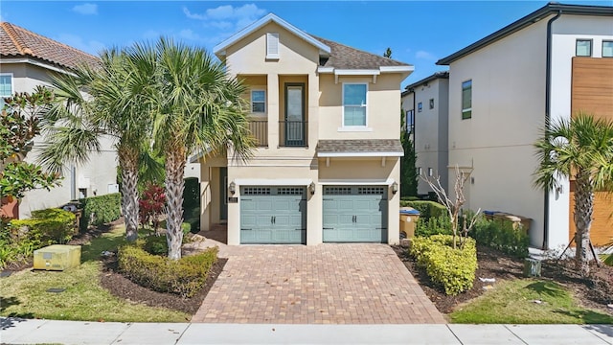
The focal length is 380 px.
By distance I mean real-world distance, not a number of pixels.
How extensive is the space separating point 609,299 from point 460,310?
4046 millimetres

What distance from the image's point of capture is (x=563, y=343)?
7391 mm

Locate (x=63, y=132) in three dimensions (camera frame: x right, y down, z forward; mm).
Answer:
(-7201, -1179, 11273)

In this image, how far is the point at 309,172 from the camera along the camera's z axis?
14898 millimetres

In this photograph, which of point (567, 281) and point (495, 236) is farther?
point (495, 236)

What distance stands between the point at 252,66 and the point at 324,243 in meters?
7.50

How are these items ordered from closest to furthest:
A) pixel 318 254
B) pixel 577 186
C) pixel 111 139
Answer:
pixel 577 186
pixel 318 254
pixel 111 139

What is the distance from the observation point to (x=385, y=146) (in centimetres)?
1486

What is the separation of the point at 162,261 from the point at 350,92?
31.3 feet

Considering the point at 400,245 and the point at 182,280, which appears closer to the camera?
the point at 182,280

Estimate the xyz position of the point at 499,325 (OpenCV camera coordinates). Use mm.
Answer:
(4193, 3319, 8258)

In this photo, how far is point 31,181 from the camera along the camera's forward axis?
20.4 feet

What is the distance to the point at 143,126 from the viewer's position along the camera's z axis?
387 inches

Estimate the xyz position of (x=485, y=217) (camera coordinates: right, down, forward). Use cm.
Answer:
(767, 191, 1631)

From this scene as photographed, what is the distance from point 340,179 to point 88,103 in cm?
907

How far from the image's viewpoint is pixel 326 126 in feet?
50.4

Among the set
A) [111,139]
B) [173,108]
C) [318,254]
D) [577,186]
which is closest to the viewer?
[173,108]

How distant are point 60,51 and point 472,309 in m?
20.8

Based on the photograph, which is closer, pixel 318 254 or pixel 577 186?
pixel 577 186

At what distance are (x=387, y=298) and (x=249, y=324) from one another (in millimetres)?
3638

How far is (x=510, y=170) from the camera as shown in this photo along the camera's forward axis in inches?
638

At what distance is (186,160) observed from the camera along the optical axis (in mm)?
10688

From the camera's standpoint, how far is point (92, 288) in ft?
32.3
